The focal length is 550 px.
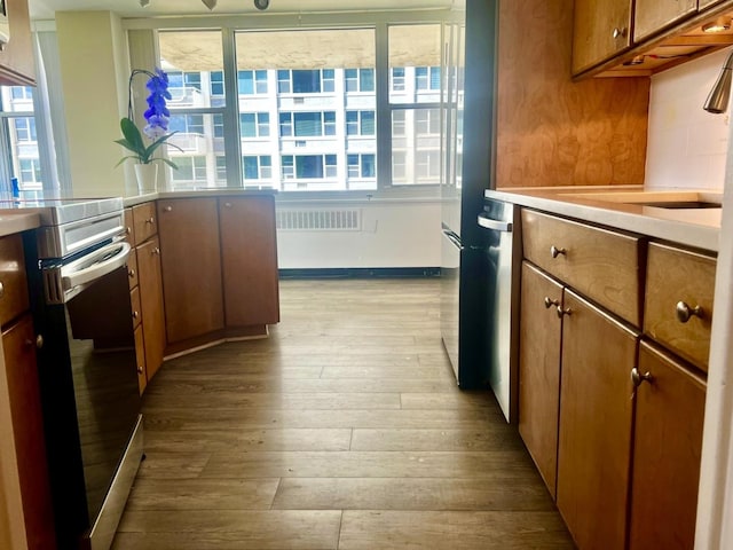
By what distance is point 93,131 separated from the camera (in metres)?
4.78

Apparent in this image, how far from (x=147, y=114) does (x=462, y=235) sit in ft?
5.87

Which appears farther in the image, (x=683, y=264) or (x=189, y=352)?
(x=189, y=352)

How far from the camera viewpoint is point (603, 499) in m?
1.08

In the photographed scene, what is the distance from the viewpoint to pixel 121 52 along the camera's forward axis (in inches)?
189

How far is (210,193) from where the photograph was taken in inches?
111

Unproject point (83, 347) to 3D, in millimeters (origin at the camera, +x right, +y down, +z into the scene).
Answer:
(-650, 167, 1253)

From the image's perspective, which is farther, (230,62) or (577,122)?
(230,62)

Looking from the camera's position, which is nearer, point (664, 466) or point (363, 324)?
point (664, 466)

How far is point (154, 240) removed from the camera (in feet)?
8.29

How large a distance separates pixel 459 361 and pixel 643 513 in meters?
1.42

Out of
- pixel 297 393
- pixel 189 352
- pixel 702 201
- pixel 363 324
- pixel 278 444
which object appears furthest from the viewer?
pixel 363 324

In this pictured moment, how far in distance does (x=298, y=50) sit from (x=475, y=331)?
3626mm

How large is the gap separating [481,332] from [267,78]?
3.63 metres

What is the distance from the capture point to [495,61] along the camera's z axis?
208cm

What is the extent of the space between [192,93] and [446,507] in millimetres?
4557

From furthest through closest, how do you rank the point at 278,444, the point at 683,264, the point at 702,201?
1. the point at 278,444
2. the point at 702,201
3. the point at 683,264

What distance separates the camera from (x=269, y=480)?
168 cm

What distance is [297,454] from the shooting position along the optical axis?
184 centimetres

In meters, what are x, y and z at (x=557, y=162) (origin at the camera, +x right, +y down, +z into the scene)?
(0.75, -0.44, 2.15)

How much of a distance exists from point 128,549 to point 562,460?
1.10 meters

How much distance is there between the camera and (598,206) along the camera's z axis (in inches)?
43.3

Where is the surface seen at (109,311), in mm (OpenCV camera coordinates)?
(-677, 95, 1439)
